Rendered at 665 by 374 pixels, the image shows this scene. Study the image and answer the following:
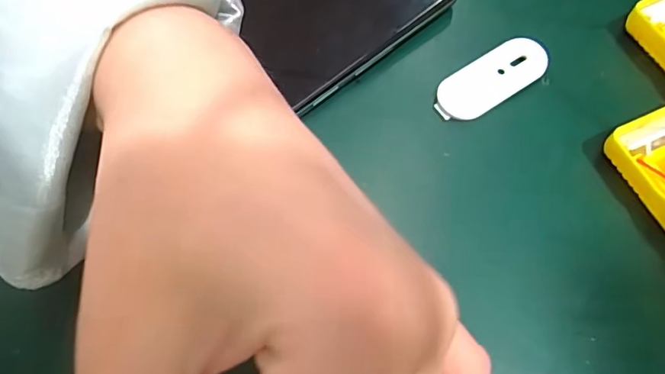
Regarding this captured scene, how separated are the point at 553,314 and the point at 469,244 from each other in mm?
35

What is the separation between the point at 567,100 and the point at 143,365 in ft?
0.595

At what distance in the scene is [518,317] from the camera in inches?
6.66

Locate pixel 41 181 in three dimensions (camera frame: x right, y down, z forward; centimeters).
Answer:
(-6.7, -0.1, 11.4)

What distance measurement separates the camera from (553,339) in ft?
0.542

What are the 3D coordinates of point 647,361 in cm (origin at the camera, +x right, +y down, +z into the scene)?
(10.1, 5.6, 16.1)

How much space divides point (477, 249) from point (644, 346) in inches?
2.36

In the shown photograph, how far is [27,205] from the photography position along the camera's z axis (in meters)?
0.118

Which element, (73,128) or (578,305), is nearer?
(73,128)

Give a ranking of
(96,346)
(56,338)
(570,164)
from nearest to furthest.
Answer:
(96,346) < (56,338) < (570,164)

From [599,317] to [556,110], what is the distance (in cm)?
7.9

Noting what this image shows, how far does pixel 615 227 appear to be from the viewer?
177 mm

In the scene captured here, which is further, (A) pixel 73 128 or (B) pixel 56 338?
(B) pixel 56 338

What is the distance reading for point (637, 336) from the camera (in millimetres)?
163

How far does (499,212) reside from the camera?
7.12 inches

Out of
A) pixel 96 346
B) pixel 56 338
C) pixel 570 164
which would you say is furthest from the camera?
pixel 570 164

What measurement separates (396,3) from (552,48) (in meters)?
0.073

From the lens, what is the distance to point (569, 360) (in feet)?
0.533

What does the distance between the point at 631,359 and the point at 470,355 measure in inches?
2.87

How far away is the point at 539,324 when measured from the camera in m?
0.168

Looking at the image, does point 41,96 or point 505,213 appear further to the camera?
point 505,213

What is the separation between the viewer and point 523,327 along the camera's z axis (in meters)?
0.168

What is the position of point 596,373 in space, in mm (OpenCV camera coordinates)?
(85, 60, 161)
